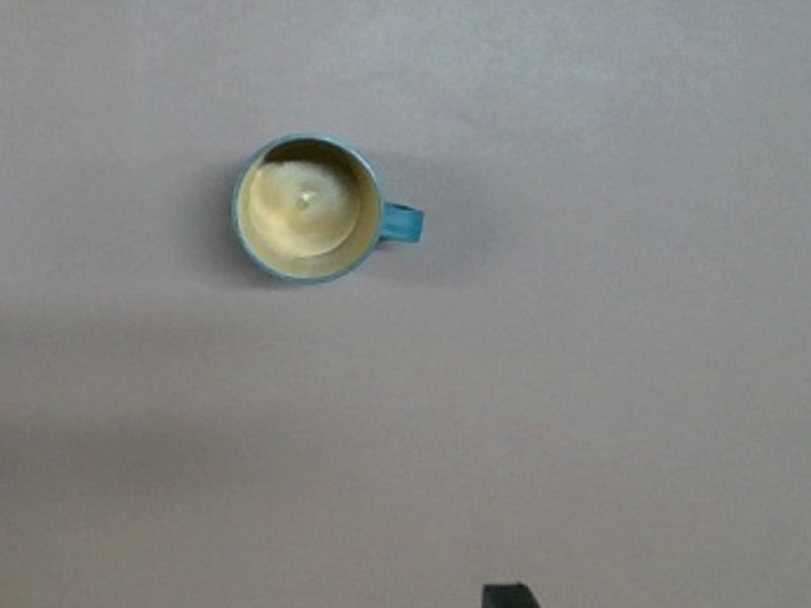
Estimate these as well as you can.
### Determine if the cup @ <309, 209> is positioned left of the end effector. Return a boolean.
False

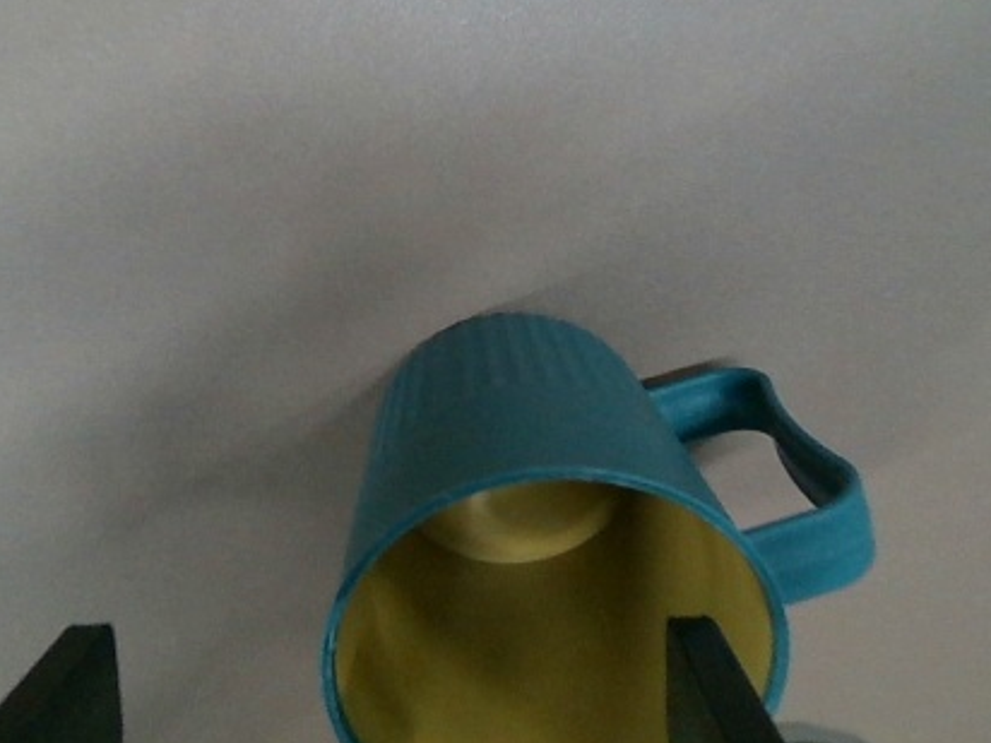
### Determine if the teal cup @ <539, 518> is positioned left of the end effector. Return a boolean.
False

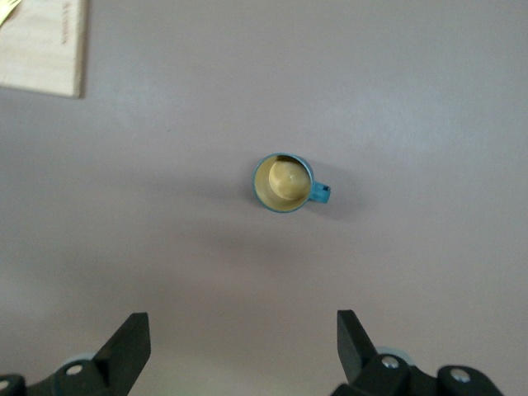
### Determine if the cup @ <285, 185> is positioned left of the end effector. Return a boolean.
False

